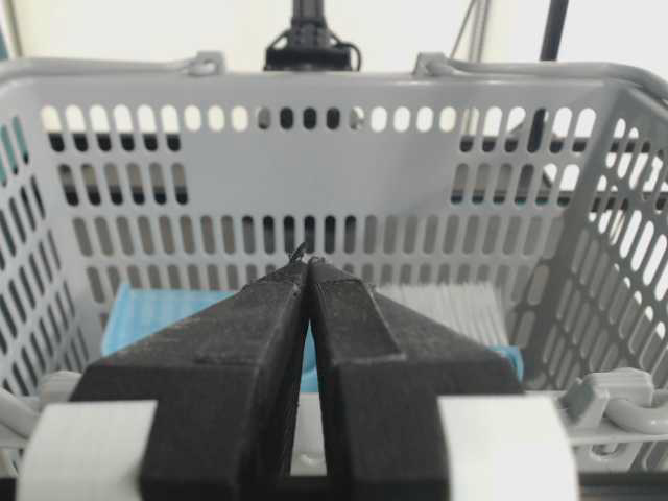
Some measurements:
<question>Report the depth value at the light blue dustpan at [158, 314]. I need it in mm. Number only.</question>
<answer>488</answer>
<question>how far away is the bristles at [454, 305] from the camera in this shot
I need it in mm. Number only.</question>
<answer>501</answer>
<question>i need the depth for the spot at [199, 17]
I need it in mm. Number only.</question>
<answer>1218</answer>
<question>distance from the light blue dustpan at [158, 314] to the spot at [662, 381] in mm? Number only.</question>
<answer>339</answer>
<question>Estimate how far from the lens the spot at [638, 80] is. I need it in mm. Number only.</question>
<answer>454</answer>
<question>Less than 680 millimeters from the camera: is that where the spot at [64, 78] is? Answer yes or no.</question>
<answer>Yes.</answer>
